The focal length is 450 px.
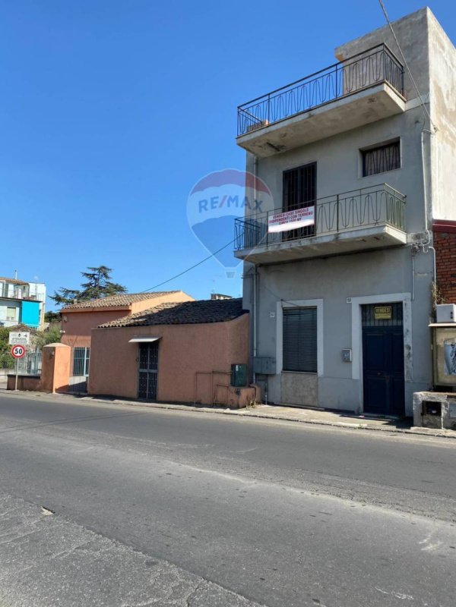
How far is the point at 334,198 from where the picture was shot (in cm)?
1373

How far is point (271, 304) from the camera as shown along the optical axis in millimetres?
15125

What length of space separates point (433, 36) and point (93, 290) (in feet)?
158

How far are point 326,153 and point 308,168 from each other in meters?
0.76

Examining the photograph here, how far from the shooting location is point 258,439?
28.8 ft

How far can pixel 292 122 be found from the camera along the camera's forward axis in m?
13.6

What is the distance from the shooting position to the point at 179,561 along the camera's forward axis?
3.54m

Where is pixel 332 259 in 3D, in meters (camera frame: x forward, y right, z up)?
(13.65, 3.15, 1.32)

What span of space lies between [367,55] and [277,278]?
7.37m

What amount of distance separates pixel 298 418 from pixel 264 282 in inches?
206

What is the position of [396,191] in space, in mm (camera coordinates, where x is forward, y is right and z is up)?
(12133, 4507, 3001)

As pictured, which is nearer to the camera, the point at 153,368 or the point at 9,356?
the point at 153,368

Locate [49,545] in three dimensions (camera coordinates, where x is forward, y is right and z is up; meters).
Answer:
(3.87, -1.52, -2.07)

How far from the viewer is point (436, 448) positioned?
794cm

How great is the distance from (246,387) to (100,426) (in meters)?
5.51

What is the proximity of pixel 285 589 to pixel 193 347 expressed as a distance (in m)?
12.8

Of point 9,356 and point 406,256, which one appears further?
point 9,356

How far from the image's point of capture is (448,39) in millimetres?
13773

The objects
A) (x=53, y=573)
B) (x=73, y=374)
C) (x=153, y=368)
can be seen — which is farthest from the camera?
(x=73, y=374)

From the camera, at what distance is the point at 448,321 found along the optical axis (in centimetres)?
1070

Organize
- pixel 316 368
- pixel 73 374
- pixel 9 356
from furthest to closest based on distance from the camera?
1. pixel 9 356
2. pixel 73 374
3. pixel 316 368

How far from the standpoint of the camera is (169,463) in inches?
262

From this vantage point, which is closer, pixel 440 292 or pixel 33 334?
pixel 440 292
